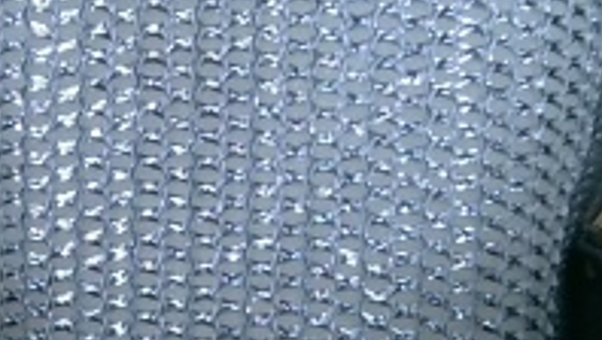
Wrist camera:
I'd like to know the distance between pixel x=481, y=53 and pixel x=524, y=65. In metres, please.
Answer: 0.005
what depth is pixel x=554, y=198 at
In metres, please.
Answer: 0.083
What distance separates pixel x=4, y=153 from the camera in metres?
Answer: 0.071
